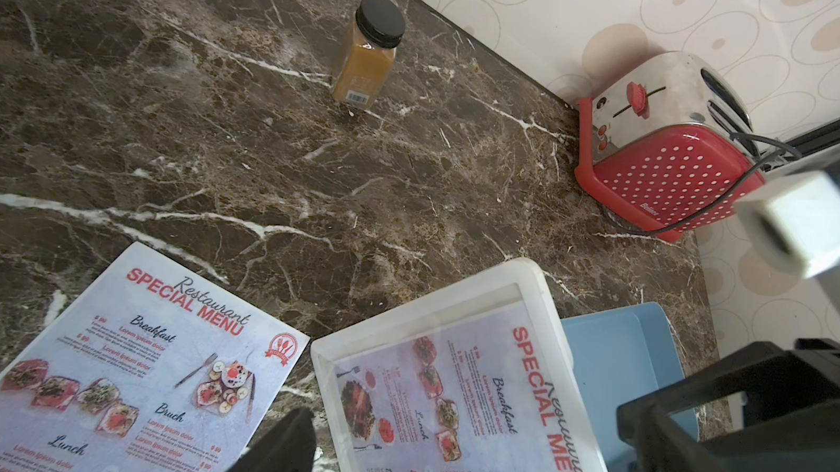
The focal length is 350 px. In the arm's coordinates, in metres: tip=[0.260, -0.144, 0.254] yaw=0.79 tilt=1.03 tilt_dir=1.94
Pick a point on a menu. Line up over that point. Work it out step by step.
Menu: pixel (121, 413)
Where the gripper would land: (296, 410)
Error right in the image ≈ -0.103 m
Error up in the image ≈ -0.001 m
Image right, in the arm's axes = (cos(yaw), sin(yaw)) = (cos(0.79), sin(0.79)) = (0.704, 0.710)
Image up, in the arm's axes = (-sin(yaw), cos(yaw)) = (-0.710, 0.704)
Move = error right * image right + error up * image up = -0.103 * (0.704, 0.710) + (-0.001) * (-0.710, 0.704) = (-0.072, -0.074) m
New position = tip + move = (0.260, -0.144) + (-0.072, -0.074) = (0.188, -0.218) m
Length of the move = sqrt((-0.072)^2 + (-0.074)^2) = 0.103 m
Already lined up (within 0.02 m)? 0.103 >= 0.02, so no
